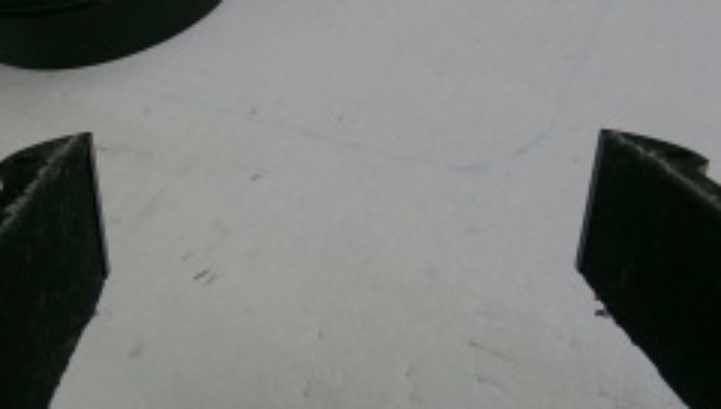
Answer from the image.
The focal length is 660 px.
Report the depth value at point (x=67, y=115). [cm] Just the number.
28.0
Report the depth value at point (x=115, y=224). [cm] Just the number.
22.9
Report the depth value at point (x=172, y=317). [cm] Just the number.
19.7
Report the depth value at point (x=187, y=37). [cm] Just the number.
31.6
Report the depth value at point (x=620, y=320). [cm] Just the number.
10.4
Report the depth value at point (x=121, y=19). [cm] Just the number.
29.8
